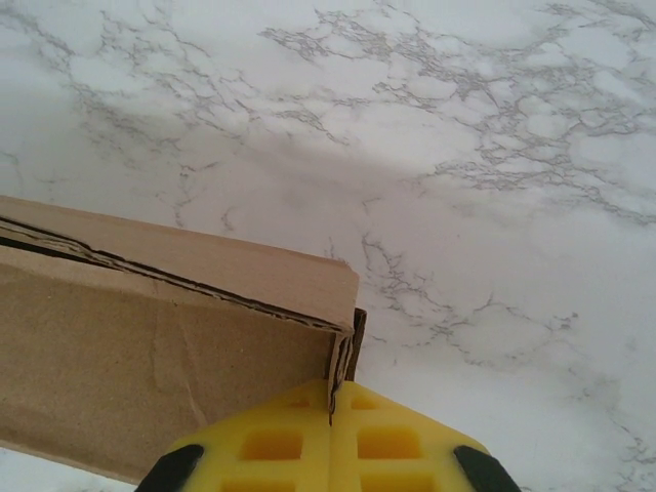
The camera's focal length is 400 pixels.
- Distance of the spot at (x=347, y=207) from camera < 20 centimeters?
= no
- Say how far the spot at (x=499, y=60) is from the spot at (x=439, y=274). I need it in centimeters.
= 20.0
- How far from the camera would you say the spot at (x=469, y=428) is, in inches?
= 9.3
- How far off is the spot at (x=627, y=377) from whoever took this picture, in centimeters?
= 24.5
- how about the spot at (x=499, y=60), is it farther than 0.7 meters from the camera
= no
